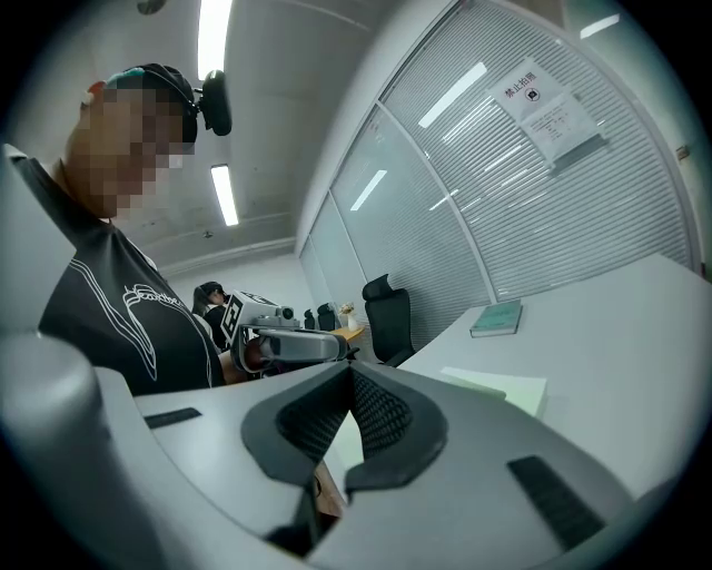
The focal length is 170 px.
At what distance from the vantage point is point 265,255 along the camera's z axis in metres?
3.714

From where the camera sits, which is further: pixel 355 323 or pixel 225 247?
pixel 225 247

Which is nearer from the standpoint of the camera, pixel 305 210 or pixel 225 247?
pixel 305 210

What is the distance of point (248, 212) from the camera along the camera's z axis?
3.095m

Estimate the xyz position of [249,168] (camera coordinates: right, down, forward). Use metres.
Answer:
(-1.764, -1.891, 2.246)

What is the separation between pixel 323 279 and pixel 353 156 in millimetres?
1935

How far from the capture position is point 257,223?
3.186m

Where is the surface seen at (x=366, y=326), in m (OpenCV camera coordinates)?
(0.140, 0.551, 2.006)

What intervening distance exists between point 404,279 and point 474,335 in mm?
838

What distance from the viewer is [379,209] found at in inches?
53.95

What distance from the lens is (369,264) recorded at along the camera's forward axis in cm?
170.1

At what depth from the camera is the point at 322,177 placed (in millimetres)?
1997

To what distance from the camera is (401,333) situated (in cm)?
118.4

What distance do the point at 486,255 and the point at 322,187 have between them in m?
2.054

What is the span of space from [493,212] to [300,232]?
3.161 m

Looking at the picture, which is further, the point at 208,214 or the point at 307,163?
the point at 208,214

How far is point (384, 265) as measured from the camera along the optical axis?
1.520 meters

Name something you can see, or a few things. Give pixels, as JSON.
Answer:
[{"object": "folder", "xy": [502, 387]}]
